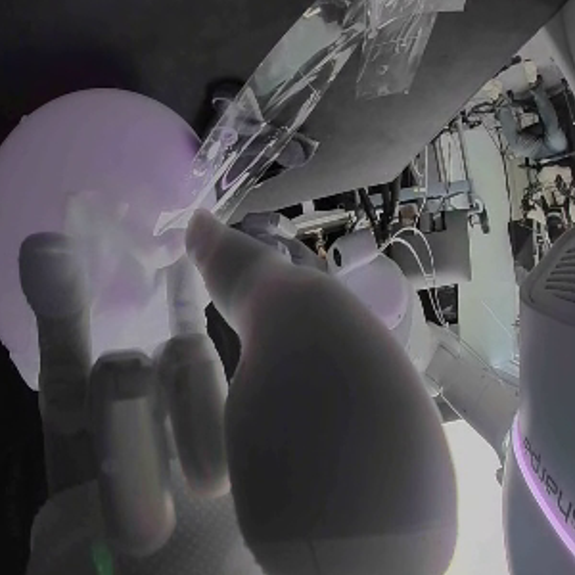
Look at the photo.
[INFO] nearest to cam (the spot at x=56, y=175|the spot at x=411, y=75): The spot at x=56, y=175
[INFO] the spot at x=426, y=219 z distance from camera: 51 inches
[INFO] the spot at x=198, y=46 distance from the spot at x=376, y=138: 12 inches
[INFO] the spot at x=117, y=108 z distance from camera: 4 inches
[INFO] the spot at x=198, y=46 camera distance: 5 inches
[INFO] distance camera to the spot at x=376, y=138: 14 inches
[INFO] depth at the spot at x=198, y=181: 5 inches
